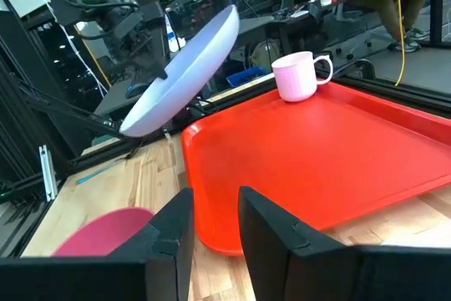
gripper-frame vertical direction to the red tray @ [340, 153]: down
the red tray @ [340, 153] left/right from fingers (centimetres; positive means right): +22
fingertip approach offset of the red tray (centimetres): 28
